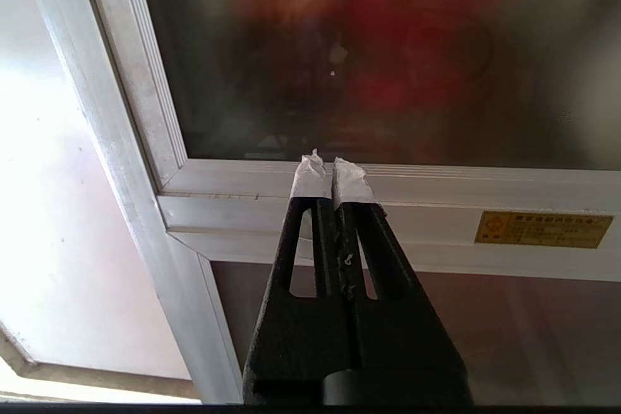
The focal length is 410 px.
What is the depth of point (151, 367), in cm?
100.5
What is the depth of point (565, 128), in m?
0.293
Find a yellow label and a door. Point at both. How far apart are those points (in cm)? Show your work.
Yellow label: at (542, 228), depth ≈ 31.6 cm
Door: at (395, 53), depth ≈ 27.5 cm
Difference across the image ≈ 17.4 cm
Depth difference = 31.6 - 27.5 = 4.1 cm
Total distance = √(difference across the image² + depth difference²) = √(17.4² + 4.1²) = 17.9 cm
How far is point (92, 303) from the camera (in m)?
0.863
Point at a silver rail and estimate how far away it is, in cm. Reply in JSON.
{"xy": [457, 179], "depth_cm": 31.3}
